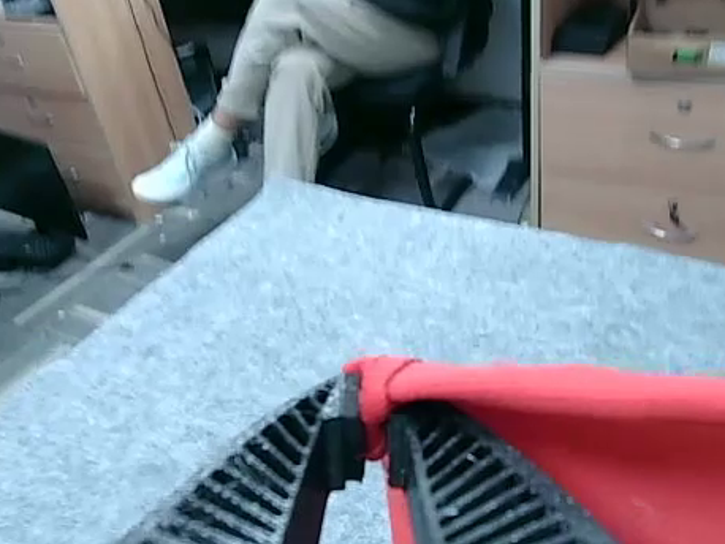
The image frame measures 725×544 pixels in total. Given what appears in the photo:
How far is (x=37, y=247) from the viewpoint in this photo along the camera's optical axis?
2.15 m

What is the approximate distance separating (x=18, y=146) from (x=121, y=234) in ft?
1.22

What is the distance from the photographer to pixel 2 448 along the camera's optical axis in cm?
64.7

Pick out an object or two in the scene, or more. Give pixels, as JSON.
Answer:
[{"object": "red shirt", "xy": [670, 483]}]

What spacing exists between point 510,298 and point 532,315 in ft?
0.10

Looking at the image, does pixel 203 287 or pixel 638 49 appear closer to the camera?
pixel 203 287

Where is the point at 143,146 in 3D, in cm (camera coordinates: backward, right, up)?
(-223.5, -66.8, 38.4)

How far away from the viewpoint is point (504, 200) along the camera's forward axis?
1917mm

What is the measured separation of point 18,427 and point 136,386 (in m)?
0.11

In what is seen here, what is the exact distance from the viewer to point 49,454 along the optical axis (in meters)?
0.63

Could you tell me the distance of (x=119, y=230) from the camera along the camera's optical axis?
87.12 inches

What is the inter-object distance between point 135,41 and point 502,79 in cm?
109.8

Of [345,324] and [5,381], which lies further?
[5,381]

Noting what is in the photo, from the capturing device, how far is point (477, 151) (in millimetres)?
2136

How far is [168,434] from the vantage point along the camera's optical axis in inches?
23.87

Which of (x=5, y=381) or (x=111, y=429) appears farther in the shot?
(x=5, y=381)

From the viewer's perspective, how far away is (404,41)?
172.7 centimetres

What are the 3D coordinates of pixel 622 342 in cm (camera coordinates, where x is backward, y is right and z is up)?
(-56.0, 20.5, -5.6)
